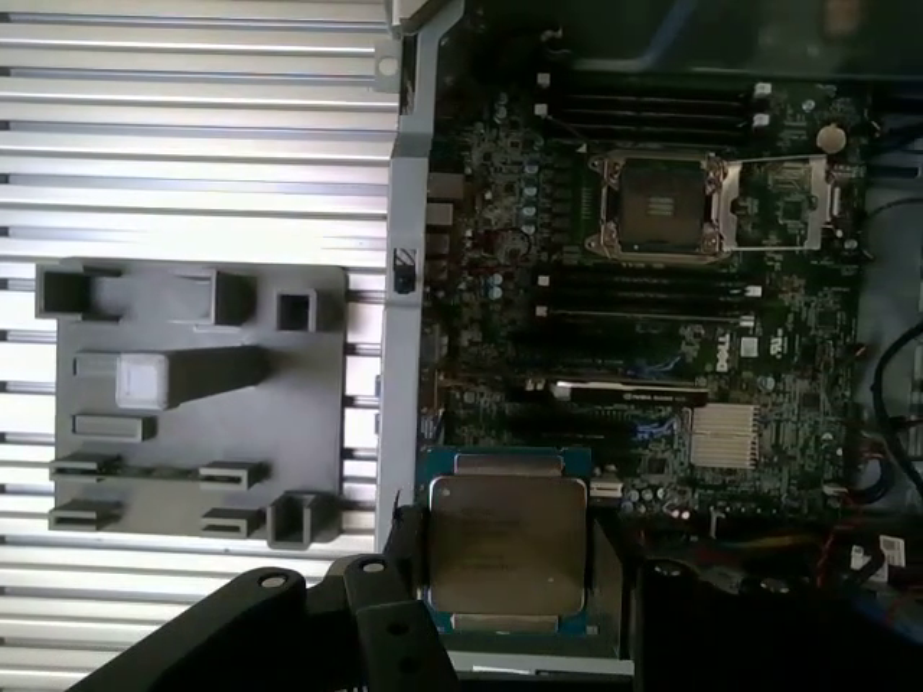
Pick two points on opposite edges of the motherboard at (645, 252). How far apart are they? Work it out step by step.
Real size ≈ 30.6 cm
Edge pixels: (634, 514), (653, 78)
Apparent size = √((653 - 634)² + (514 - 78)²) = 436 px
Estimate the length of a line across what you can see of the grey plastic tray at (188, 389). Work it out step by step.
Real size ≈ 21.7 cm
Edge pixels: (56, 399), (340, 408)
Apparent size = √((340 - 56)² + (408 - 399)²) = 284 px
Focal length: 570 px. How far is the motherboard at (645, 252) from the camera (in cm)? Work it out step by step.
Distance from the camera = focal length × real size / apparent size = 570 × 30.6 / 436 = 40.0 cm
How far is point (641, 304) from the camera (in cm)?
40.0
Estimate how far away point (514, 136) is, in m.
0.40
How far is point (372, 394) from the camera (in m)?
0.43
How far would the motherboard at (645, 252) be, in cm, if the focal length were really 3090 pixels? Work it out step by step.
Distance from the camera = focal length × real size / apparent size = 3090 × 30.6 / 436 = 216.9 cm
